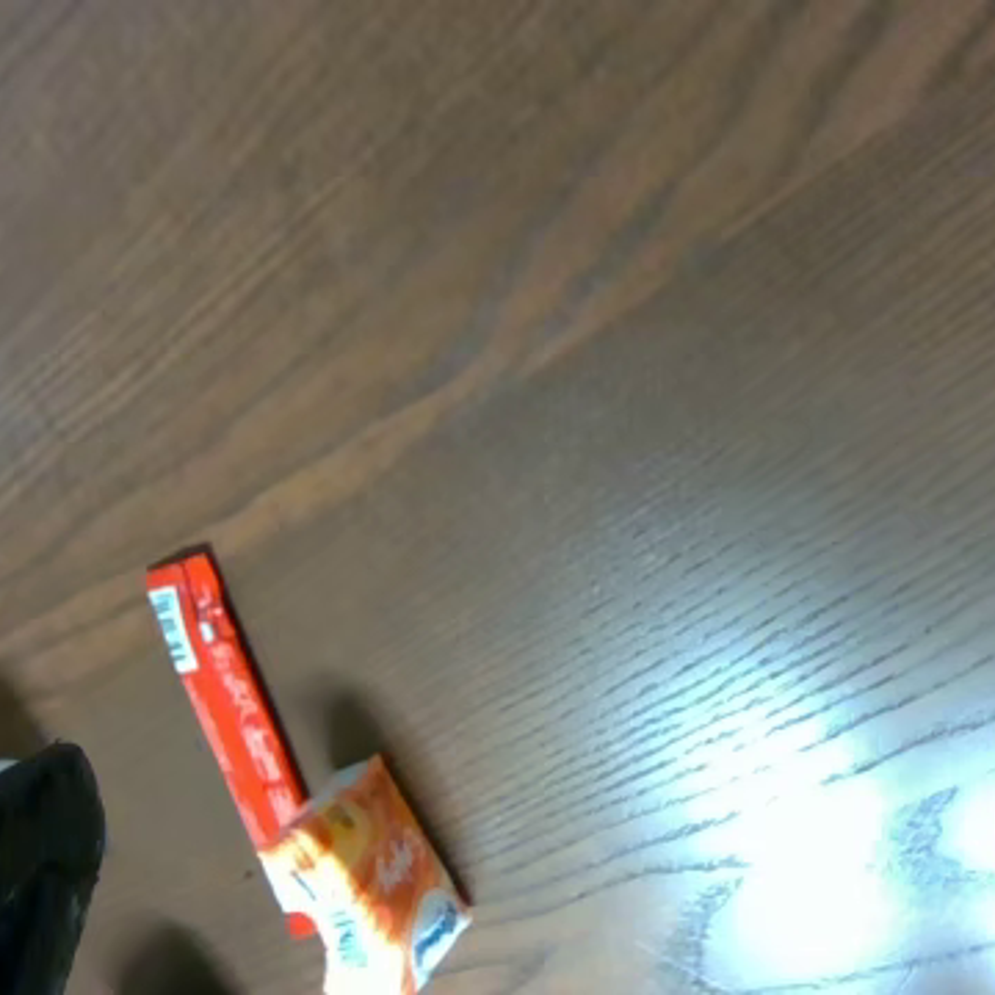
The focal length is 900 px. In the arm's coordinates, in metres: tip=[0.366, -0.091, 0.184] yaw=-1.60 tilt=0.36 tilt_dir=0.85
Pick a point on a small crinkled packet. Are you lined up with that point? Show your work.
Small crinkled packet: at (357, 872)
Where the gripper would land: (714, 488)
Offset right in the picture ≈ -0.106 m
Offset up in the picture ≈ -0.129 m
Picture right, in the arm's axes = (cos(yaw), sin(yaw)) = (cos(-1.60), sin(-1.60)) = (-0.029, -1.000)
Picture up, in the arm's axes = (-sin(yaw), cos(yaw)) = (1.000, -0.029)
Move = offset right × picture right + offset up × picture up = -0.106 × (-0.029, -1.000) + (-0.129) × (1.000, -0.029) = (-0.126, 0.110) m
Goal = tip + move = (0.366, -0.091) + (-0.126, 0.110) = (0.240, 0.019) m
Distance to move = √((-0.126)² + 0.110²) = 0.167 m
Lined up (within 0.02 m)? 0.167 ≥ 0.02, so no
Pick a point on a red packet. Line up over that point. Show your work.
Red packet: at (208, 650)
Where the gripper would land: (714, 488)
Offset right in the picture ≈ -0.184 m
Offset up in the picture ≈ -0.073 m
Picture right, in the arm's axes = (cos(yaw), sin(yaw)) = (cos(-1.60), sin(-1.60)) = (-0.029, -1.000)
Picture up, in the arm's axes = (-sin(yaw), cos(yaw)) = (1.000, -0.029)
Move = offset right × picture right + offset up × picture up = -0.184 × (-0.029, -1.000) + (-0.073) × (1.000, -0.029) = (-0.068, 0.186) m
Goal = tip + move = (0.366, -0.091) + (-0.068, 0.186) = (0.298, 0.095) m
Distance to move = √((-0.068)² + 0.186²) = 0.198 m
Lined up before the move (within 0.02 m)? 0.198 ≥ 0.02, so no
